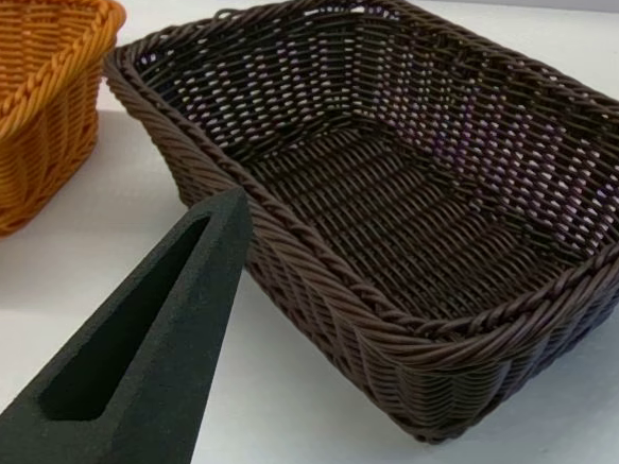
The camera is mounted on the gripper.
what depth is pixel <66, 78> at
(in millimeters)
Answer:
The depth is 404 mm.
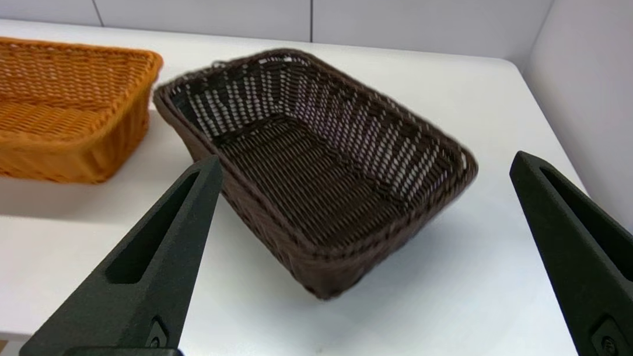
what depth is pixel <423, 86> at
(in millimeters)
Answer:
The depth is 579 mm.
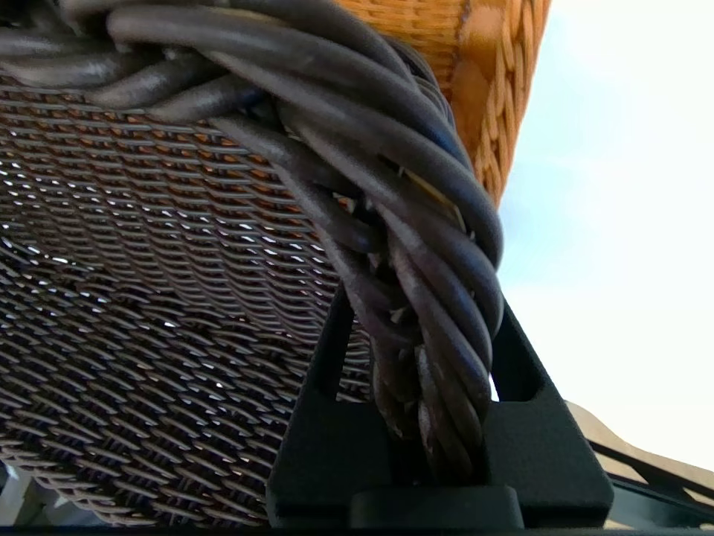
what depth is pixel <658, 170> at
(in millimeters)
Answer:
The depth is 276 mm.
